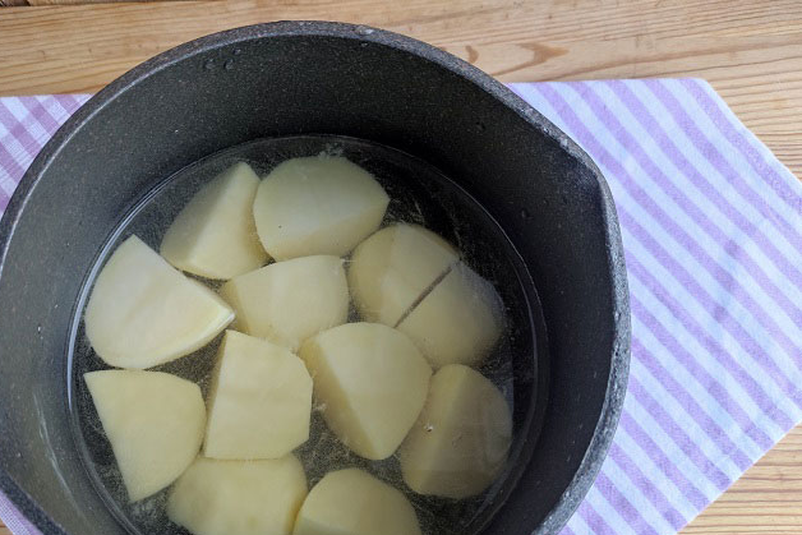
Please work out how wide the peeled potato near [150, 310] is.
0.046 metres

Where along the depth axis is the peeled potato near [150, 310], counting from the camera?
0.371 metres

